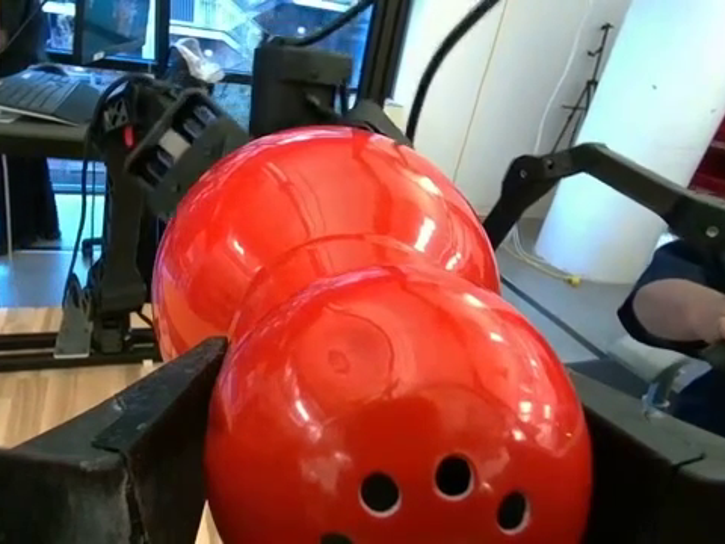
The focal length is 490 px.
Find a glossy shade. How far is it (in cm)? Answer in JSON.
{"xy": [396, 429], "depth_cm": 6.3}
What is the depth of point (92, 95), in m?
1.097
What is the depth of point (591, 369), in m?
2.266
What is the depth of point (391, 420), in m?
0.063
